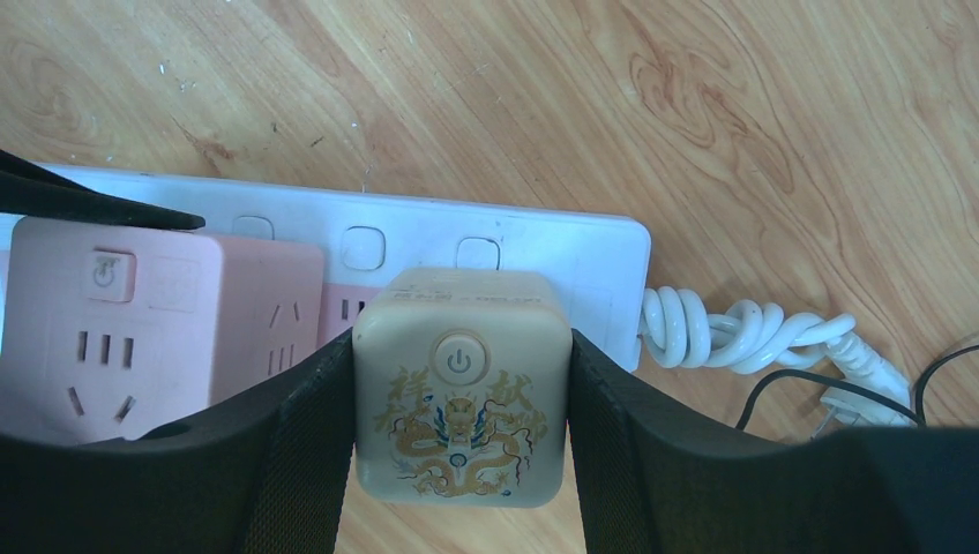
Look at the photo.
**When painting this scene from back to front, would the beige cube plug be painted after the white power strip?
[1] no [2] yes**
[2] yes

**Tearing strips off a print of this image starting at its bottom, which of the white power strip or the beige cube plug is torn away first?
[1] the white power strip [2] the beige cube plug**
[2] the beige cube plug

